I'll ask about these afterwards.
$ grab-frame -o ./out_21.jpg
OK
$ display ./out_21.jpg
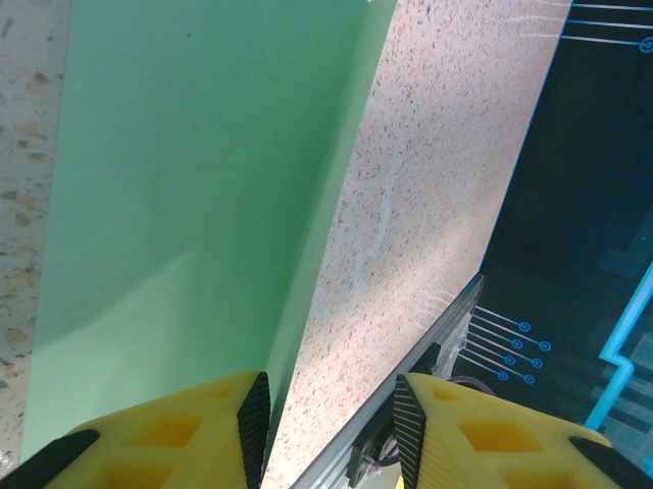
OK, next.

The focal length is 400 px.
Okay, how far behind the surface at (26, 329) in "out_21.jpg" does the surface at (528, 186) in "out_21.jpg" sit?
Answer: 50.4 cm
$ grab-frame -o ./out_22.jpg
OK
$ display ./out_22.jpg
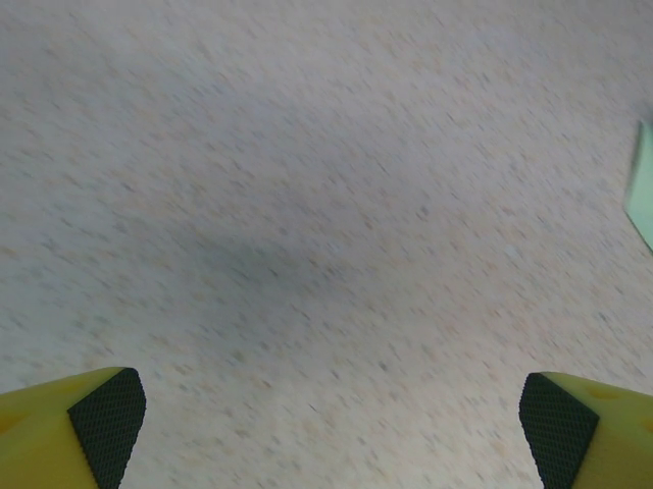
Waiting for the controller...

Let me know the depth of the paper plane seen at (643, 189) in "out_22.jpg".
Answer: 30.8 cm
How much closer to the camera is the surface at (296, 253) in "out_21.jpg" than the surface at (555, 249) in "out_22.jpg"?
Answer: 10.5 cm
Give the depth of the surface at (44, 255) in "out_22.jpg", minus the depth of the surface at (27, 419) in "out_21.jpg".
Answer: 11.5 cm
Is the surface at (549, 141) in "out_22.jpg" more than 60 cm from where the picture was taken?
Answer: no
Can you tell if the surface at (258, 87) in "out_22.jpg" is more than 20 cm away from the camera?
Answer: yes
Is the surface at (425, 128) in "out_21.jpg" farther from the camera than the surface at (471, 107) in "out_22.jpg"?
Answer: no
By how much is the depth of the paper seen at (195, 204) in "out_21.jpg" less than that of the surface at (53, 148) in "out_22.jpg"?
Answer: 12.0 cm
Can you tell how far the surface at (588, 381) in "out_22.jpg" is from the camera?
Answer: 8.3 cm
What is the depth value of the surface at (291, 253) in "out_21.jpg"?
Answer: 16.4 cm
